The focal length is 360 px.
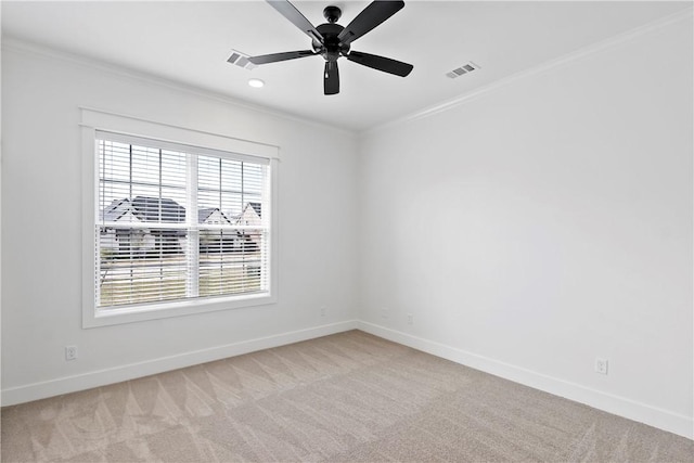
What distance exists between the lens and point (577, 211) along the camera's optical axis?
114 inches

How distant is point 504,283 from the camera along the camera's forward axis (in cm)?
339

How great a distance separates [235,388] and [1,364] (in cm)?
172

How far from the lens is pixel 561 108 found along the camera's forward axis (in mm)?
2996

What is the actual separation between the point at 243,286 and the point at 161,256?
3.06ft

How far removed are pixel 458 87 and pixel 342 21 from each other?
5.00 ft

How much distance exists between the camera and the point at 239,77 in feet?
10.9

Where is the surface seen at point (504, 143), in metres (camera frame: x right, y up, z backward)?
(1.48, 0.82, -3.40)

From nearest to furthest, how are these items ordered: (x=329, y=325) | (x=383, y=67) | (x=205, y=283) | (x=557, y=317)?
(x=383, y=67), (x=557, y=317), (x=205, y=283), (x=329, y=325)

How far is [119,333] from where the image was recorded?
3.21 meters

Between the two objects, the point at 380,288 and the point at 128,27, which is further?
the point at 380,288

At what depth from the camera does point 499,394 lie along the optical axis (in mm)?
3008

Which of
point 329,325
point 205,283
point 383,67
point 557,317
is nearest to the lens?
point 383,67

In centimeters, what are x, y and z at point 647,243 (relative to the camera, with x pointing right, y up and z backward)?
(212, -8, -255)

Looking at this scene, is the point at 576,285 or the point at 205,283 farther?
the point at 205,283

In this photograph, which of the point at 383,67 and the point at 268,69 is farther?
the point at 268,69

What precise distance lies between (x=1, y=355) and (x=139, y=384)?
98cm

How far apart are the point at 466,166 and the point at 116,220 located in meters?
3.40

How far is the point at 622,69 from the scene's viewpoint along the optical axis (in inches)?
105

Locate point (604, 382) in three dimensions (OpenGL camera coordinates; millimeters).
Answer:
(1951, -1142, -2742)

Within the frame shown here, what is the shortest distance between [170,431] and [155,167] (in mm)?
2315

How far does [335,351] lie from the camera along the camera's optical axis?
159 inches

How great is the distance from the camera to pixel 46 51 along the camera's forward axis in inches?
113
